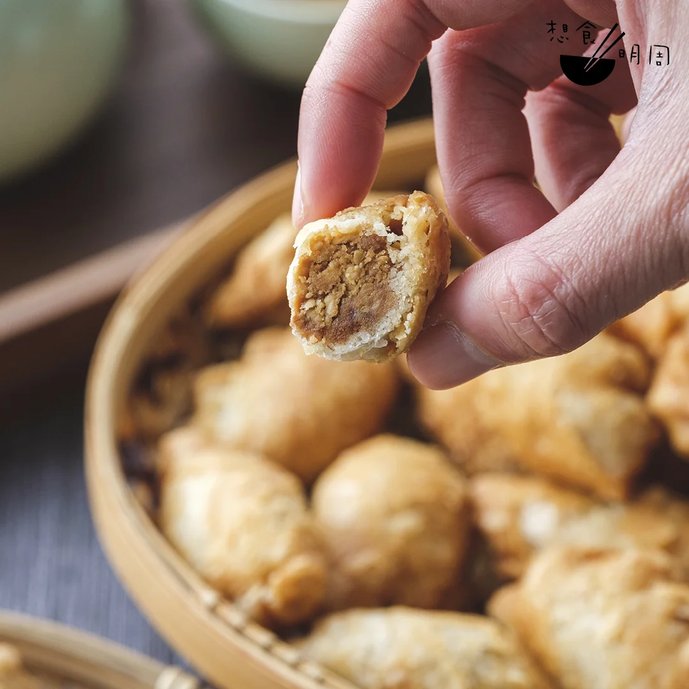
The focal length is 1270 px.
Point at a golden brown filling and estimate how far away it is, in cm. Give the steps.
Position in the image: (345, 289)
Edge pixels: (309, 336), (384, 237)
Size in the image = √((384 - 309)² + (336 - 237)²) = 124 px
Actual size ≈ 2.2 cm
Depth = focal length × actual size / size in the image = 1270 × 2.2 / 124 = 22.5 cm
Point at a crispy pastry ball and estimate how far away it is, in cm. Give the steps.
Position in the image: (552, 416)
Edge pixels: (422, 423), (649, 414)
Size in the image = √((649 - 422)² + (423 - 414)²) = 227 px
Actual size ≈ 5.8 cm
Depth = focal length × actual size / size in the image = 1270 × 5.8 / 227 = 32.4 cm
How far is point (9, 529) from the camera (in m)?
0.366
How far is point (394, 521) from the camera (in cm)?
30.8
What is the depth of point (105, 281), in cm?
39.3
